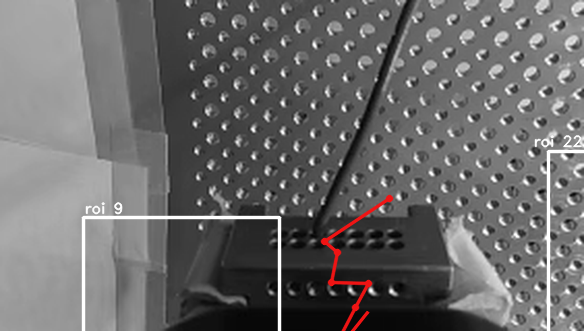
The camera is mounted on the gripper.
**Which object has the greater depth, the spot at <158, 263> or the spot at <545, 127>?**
spot at <158, 263>

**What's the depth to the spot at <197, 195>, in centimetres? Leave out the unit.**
44.5

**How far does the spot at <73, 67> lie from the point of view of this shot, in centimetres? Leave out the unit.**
42.1

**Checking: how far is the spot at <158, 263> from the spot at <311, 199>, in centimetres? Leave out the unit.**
13.2

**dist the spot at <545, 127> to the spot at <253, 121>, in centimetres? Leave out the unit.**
18.6

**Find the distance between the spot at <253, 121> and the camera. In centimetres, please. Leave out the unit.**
41.3

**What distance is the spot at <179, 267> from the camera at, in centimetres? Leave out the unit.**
47.4

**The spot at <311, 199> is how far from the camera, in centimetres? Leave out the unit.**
43.0

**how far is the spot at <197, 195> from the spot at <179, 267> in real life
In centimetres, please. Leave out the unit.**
6.5

